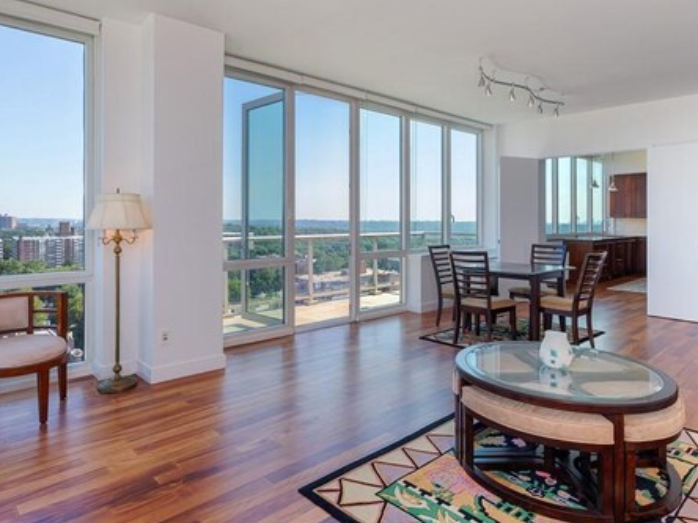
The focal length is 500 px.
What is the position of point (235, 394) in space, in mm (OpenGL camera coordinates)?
(-795, -931, -3417)

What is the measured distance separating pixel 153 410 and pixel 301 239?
278cm

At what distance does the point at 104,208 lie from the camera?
340 cm

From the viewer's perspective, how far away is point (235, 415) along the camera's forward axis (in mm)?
3046

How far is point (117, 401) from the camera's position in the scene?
329 cm

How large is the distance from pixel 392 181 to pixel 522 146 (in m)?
2.50

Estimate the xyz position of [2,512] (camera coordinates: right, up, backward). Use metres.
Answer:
(-1.43, -1.04, -2.00)

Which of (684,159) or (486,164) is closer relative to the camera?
(684,159)

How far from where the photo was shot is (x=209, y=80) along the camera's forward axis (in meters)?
3.93

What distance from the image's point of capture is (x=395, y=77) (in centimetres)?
535

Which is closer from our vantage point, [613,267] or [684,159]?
[684,159]

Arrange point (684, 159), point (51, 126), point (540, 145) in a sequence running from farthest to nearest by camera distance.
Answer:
point (540, 145), point (684, 159), point (51, 126)

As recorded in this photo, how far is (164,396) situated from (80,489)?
1194mm

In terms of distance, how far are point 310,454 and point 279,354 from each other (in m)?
2.06

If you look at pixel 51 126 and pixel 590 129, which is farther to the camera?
pixel 590 129

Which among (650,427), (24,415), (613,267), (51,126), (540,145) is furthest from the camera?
(613,267)

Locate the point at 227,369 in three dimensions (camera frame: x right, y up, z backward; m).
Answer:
(-1.00, -0.89, -4.02)

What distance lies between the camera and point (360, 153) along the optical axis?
6117 mm

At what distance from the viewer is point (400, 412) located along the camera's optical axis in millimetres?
3124

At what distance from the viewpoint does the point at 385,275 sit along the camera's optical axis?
6.61 m

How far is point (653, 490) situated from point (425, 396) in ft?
4.78

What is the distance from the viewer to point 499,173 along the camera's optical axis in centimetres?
762

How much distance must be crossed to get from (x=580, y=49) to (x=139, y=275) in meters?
4.23
